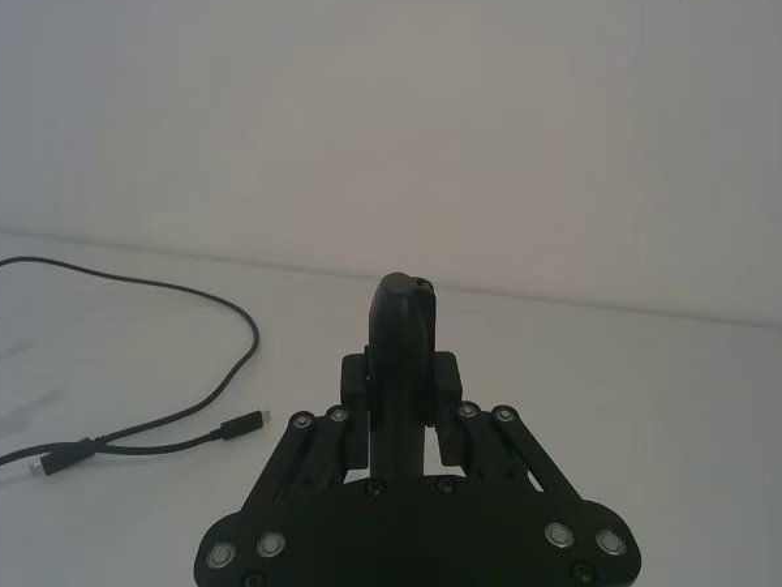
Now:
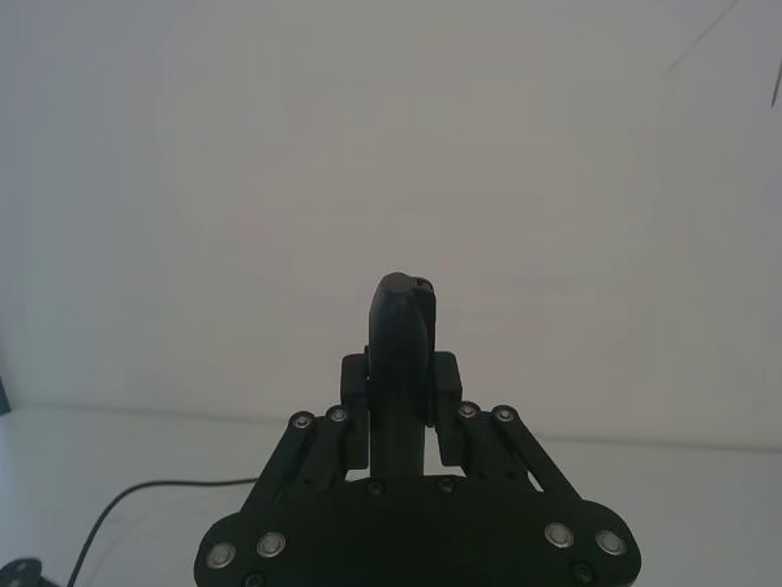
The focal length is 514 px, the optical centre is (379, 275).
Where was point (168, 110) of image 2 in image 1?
out of view
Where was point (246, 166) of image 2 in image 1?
out of view
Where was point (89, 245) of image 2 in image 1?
out of view
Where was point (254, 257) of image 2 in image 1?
[153, 61]
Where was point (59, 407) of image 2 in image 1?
out of view
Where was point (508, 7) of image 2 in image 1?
out of view
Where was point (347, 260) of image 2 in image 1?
[255, 75]
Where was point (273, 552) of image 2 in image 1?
on the gripper
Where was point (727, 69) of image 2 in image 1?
out of view
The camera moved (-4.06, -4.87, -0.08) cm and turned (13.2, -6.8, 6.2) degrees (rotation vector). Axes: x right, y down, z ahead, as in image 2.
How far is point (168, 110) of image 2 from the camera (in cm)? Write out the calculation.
In image 1: out of view, so can't triangulate
Estimated depth ≈ 54.2 cm
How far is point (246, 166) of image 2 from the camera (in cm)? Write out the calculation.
In image 1: out of view, so can't triangulate
Estimated depth ≈ 54.3 cm
